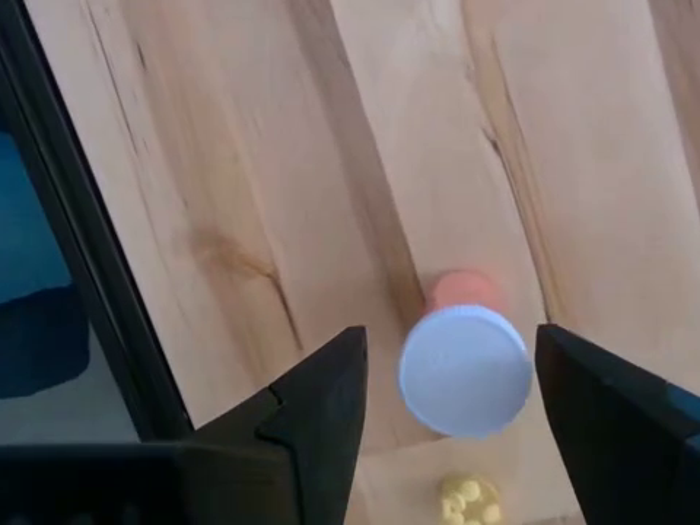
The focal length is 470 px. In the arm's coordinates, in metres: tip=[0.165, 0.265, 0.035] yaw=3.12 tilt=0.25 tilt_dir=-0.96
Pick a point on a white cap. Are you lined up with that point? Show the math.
White cap: pixel (465, 363)
Going straight down, the gripper lands at: (461, 343)
Offset right in the picture ~ 0.002 m
Offset up in the picture ~ 0.002 m
Picture right, in the arm's axes = (cos(yaw), sin(yaw)) = (cos(3.12), sin(3.12)) = (-1.000, 0.022)
Picture up, in the arm's axes = (-sin(yaw), cos(yaw)) = (-0.022, -1.000)
Move = offset right * picture right + offset up * picture up = 0.002 * (-1.000, 0.022) + 0.002 * (-0.022, -1.000) = (-0.002, -0.002) m
Goal = tip + move = (0.165, 0.265) + (-0.002, -0.002) = (0.163, 0.263) m
Length of the move = sqrt((-0.002)**2 + (-0.002)**2) = 0.003 m
Lined up (within 0.02 m)? 0.003 < 0.02, so yes
